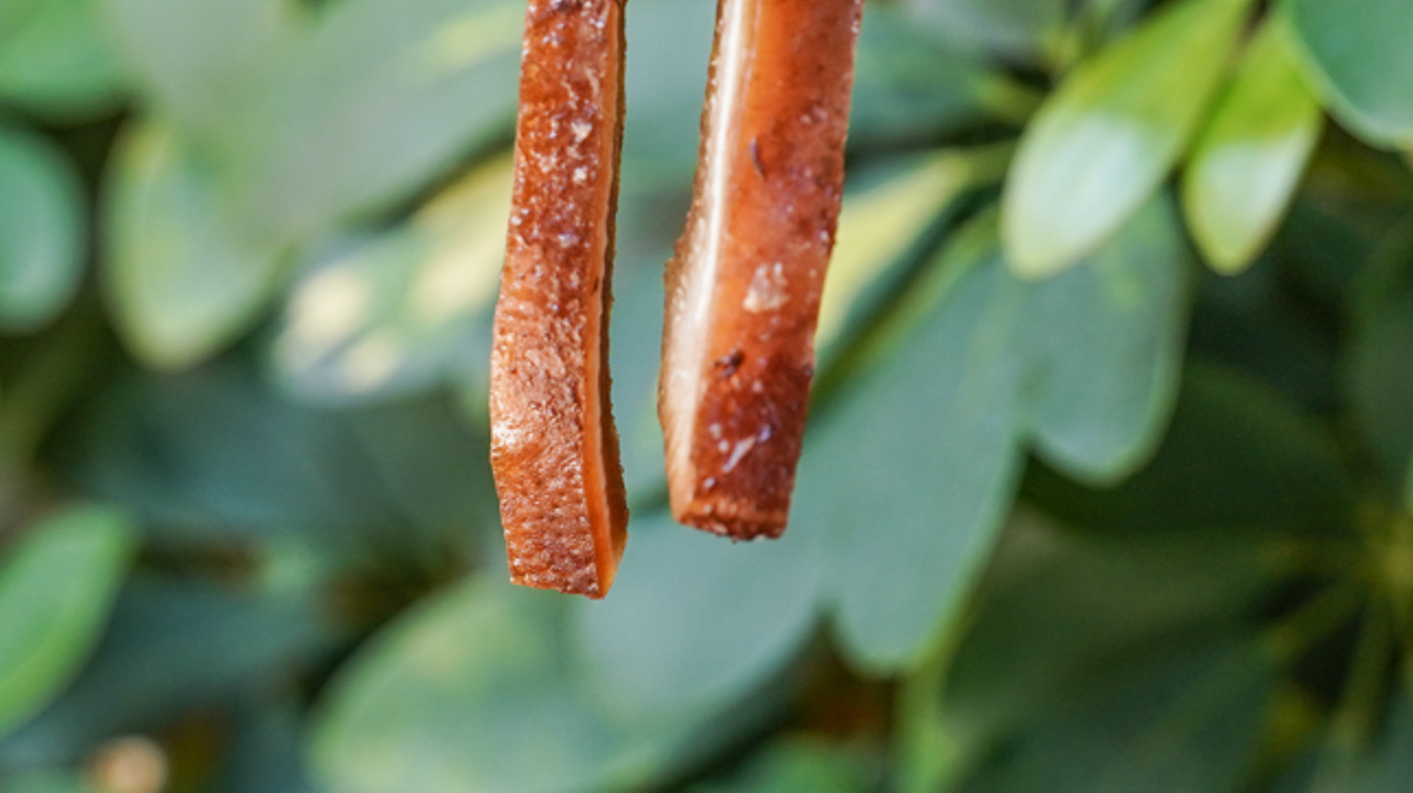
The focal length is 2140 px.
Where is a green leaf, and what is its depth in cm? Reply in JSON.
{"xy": [938, 450], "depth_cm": 29.9}
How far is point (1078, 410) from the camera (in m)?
0.29
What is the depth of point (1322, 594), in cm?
34.1
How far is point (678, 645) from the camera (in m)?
0.32
